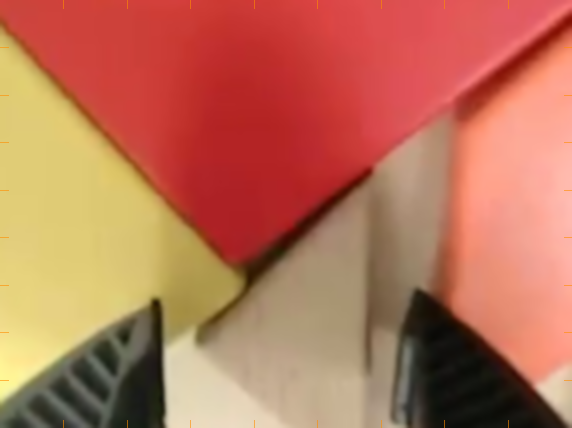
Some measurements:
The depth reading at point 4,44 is 10 centimetres.
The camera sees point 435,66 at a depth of 10 centimetres.
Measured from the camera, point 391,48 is 10 centimetres away.
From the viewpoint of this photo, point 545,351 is 12 centimetres away.
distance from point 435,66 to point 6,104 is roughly 5 centimetres
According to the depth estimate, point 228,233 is 11 centimetres from the camera.
